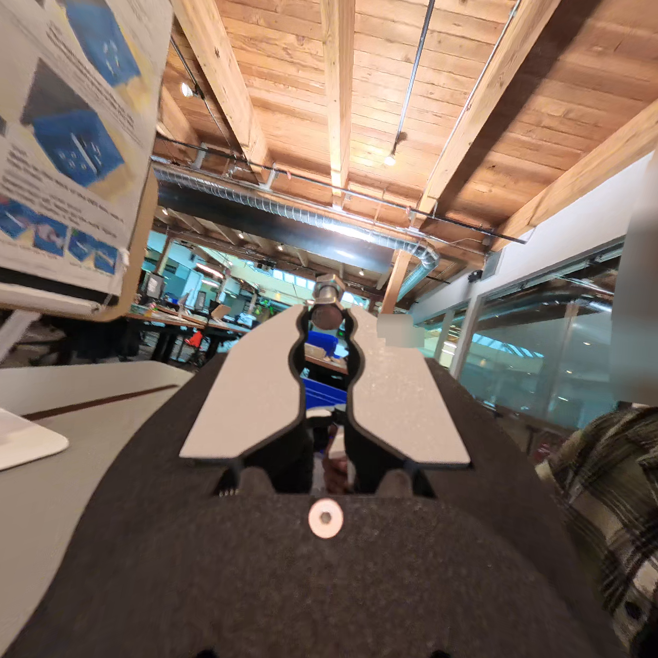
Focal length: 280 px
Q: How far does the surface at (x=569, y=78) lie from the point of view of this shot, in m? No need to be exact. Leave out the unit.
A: 2.06
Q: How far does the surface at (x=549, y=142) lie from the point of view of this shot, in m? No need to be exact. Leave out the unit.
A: 2.57
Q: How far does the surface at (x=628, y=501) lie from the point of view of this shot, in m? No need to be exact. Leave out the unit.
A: 0.28
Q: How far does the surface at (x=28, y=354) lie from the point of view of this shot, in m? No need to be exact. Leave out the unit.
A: 2.49
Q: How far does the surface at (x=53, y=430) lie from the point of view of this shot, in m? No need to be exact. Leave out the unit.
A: 0.33
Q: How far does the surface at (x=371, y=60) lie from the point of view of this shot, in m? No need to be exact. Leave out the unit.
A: 2.40
